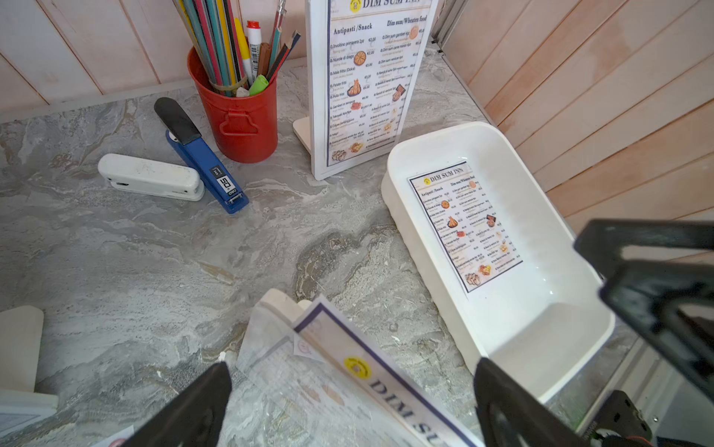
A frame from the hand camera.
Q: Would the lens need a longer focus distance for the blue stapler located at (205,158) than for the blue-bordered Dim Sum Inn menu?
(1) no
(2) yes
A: 2
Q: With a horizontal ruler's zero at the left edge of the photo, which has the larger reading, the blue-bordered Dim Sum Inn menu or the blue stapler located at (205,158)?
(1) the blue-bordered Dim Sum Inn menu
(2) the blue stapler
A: 1
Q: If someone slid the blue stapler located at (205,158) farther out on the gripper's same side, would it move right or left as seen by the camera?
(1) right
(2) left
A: 2
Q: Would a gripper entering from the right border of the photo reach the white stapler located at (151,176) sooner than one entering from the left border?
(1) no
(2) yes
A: 1
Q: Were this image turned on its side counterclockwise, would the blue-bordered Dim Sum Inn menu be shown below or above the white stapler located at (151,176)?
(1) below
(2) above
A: 2
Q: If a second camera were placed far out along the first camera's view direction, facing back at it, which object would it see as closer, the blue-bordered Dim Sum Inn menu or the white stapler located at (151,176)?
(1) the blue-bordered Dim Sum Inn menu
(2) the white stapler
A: 2
